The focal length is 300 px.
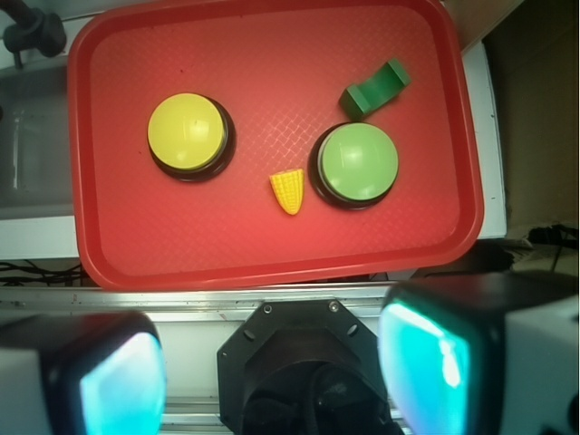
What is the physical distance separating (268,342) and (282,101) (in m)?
0.232

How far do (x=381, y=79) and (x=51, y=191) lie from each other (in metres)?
0.357

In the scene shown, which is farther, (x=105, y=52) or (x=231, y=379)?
(x=105, y=52)

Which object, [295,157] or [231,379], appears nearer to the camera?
[231,379]

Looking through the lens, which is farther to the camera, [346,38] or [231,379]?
[346,38]

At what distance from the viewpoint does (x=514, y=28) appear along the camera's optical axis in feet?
0.954

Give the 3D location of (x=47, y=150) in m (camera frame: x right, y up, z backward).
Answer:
(-0.241, 0.075, -0.299)

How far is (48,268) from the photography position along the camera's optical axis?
29.6 cm

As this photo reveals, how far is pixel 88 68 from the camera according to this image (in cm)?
30.0

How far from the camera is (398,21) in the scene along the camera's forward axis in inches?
12.42

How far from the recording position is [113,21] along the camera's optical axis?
11.68 inches

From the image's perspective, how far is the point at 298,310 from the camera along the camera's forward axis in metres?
0.267

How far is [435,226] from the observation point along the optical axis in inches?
12.17

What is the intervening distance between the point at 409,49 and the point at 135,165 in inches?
12.47

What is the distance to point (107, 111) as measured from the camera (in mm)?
300

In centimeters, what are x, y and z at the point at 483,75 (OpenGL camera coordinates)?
(24.5, 17.3, -33.0)

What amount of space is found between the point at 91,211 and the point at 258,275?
17.9 centimetres

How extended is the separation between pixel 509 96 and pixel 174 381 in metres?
0.471

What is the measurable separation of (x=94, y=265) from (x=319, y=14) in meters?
0.349

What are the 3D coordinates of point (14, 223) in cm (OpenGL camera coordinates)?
(-27.7, -0.2, -29.5)

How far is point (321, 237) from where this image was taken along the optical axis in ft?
0.990
